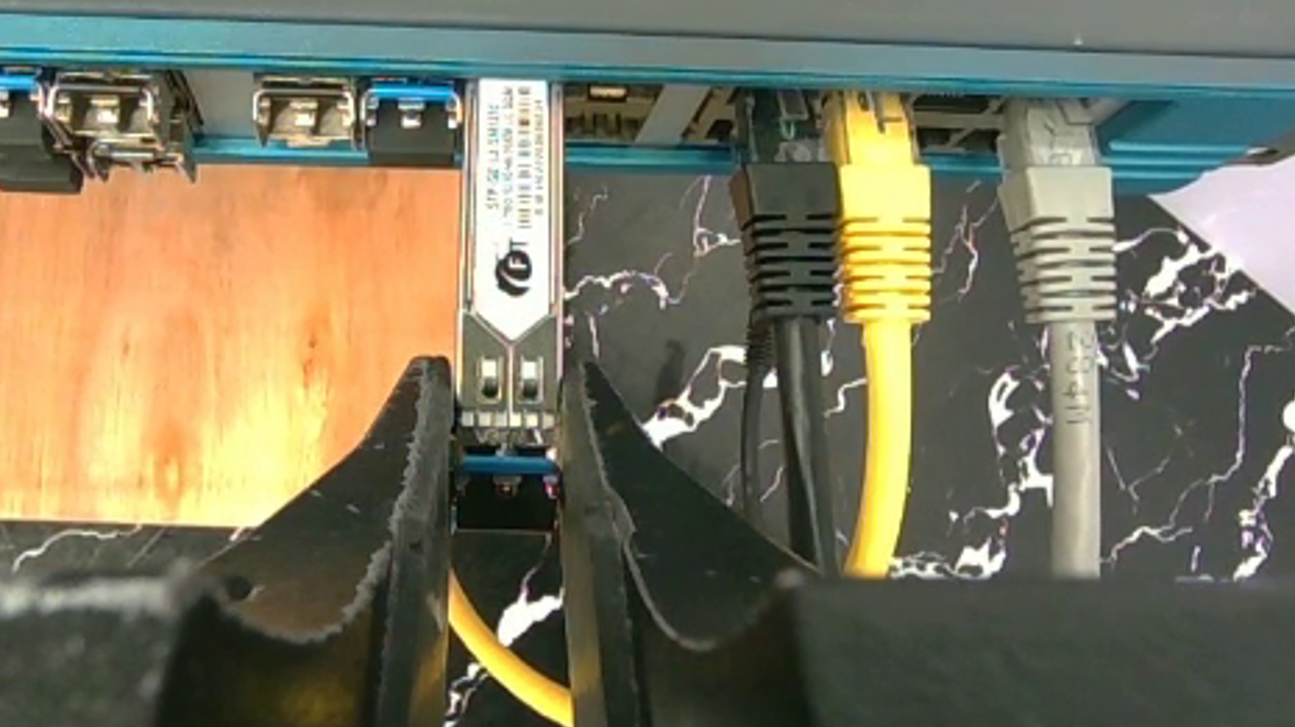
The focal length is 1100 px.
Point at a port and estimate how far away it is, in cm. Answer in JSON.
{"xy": [302, 112], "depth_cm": 14.8}
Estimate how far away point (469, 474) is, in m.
0.131
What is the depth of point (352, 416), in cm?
43.1
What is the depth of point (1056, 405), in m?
0.158
